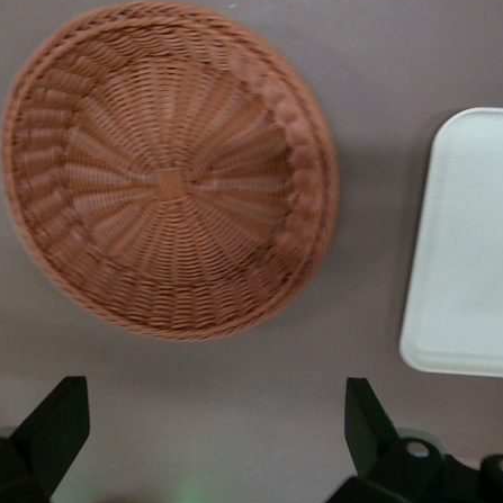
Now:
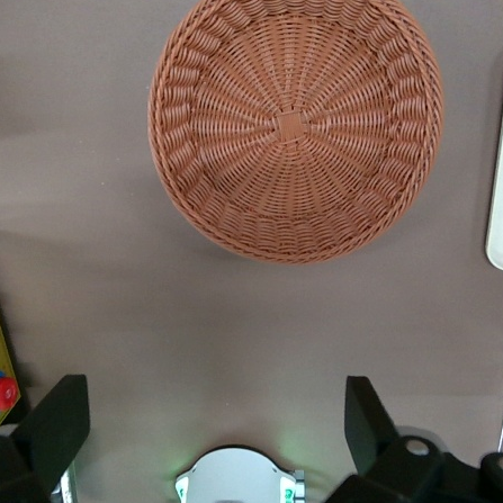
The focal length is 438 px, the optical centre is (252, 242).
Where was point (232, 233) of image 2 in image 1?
[100, 297]
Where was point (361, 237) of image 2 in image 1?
[244, 320]
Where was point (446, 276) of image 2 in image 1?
[355, 365]
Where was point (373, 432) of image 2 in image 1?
on the gripper
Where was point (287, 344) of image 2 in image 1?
[177, 414]
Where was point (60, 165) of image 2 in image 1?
out of view
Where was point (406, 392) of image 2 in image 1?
[309, 481]
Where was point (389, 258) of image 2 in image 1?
[291, 338]
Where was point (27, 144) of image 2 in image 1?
out of view
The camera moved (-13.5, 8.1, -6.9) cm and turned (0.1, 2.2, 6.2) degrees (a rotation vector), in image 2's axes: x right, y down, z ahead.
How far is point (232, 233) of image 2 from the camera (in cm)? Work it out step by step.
Same point in image 1: (100, 297)
Lens distortion: small
With the camera's turn undone = (100, 297) rotated by (-0.1, -2.2, -6.2) degrees = (88, 316)
Parallax in x = 88 - 232 = -144 px
Pixels from centre = 88 - 252 = -164 px
Depth = (focal length · move right - pixels from centre · move ahead) / parallax = (438 · (-13.5) - (-164) · (-6.9)) / (-144) = (-5913 - 1131.6) / (-144) = -7044.6 / (-144) = 48.9 cm
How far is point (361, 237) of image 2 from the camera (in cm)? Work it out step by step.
Same point in image 1: (244, 320)
Lens distortion: small
With the camera's turn undone = (244, 320) rotated by (-0.1, -2.2, -6.2) degrees = (236, 322)
Parallax in x = 236 - 361 = -125 px
Pixels from centre = 236 - 252 = -16 px
Depth = (focal length · move right - pixels from centre · move ahead) / parallax = (438 · (-13.5) - (-16) · (-6.9)) / (-125) = (-5913 - 110.4) / (-125) = -6023.4 / (-125) = 48.2 cm
